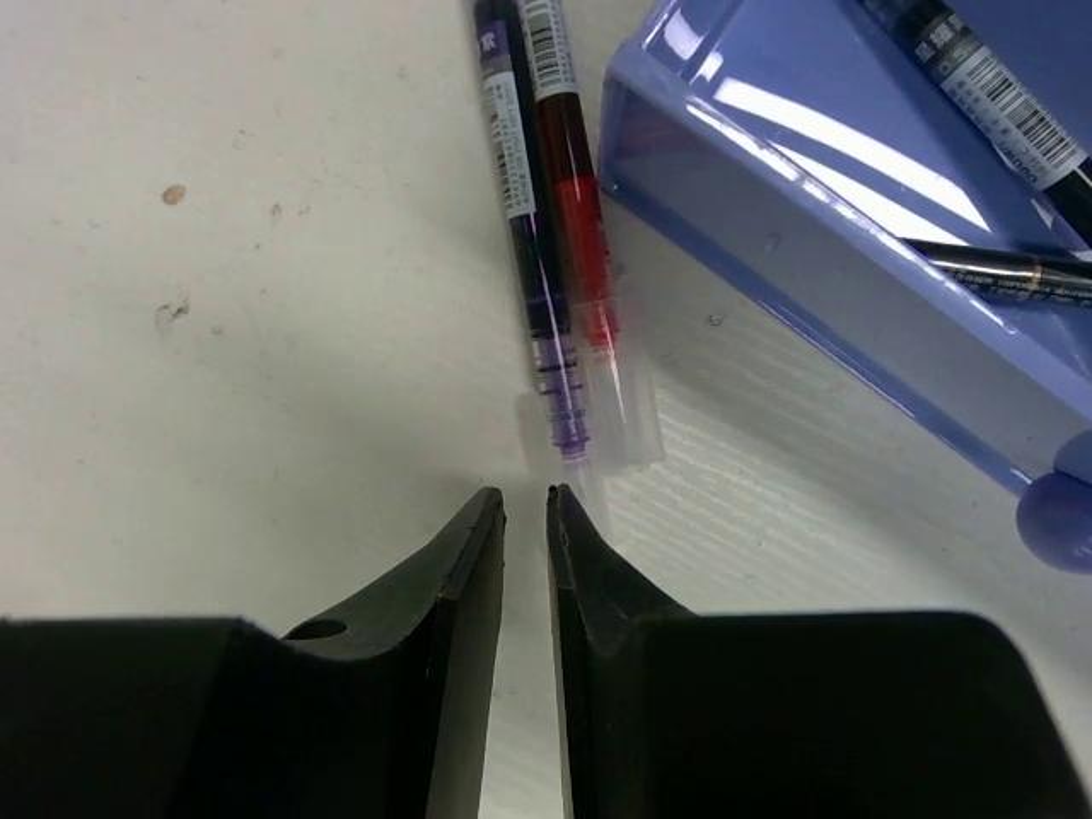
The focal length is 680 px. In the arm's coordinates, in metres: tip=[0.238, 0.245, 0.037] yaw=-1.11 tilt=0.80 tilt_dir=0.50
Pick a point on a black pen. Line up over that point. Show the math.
Black pen: pixel (995, 273)
Where the gripper would land: (529, 491)
Offset right in the picture ≈ 0.099 m
Offset up in the picture ≈ 0.048 m
Picture right, in the arm's axes = (cos(yaw), sin(yaw)) = (cos(-1.11), sin(-1.11)) = (0.445, -0.896)
Picture up, in the arm's axes = (-sin(yaw), cos(yaw)) = (0.896, 0.445)
Move = offset right × picture right + offset up × picture up = 0.099 × (0.445, -0.896) + 0.048 × (0.896, 0.445) = (0.087, -0.067) m
Goal = tip + move = (0.238, 0.245) + (0.087, -0.067) = (0.325, 0.178) m
Distance to move = √(0.087² + (-0.067)²) = 0.110 m
Lined up before moving (within 0.02 m)? 0.110 ≥ 0.02, so no
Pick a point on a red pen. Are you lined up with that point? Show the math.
Red pen: pixel (623, 417)
Where the gripper would land: (529, 491)
Offset right in the picture ≈ 0.022 m
Offset up in the picture ≈ 0.018 m
Picture right, in the arm's axes = (cos(yaw), sin(yaw)) = (cos(-1.11), sin(-1.11)) = (0.445, -0.896)
Picture up, in the arm's axes = (-sin(yaw), cos(yaw)) = (0.896, 0.445)
Move = offset right × picture right + offset up × picture up = 0.022 × (0.445, -0.896) + 0.018 × (0.896, 0.445) = (0.026, -0.012) m
Goal = tip + move = (0.238, 0.245) + (0.026, -0.012) = (0.264, 0.233) m
Distance to move = √(0.026² + (-0.012)²) = 0.029 m
Lined up (within 0.02 m)? 0.029 ≥ 0.02, so no
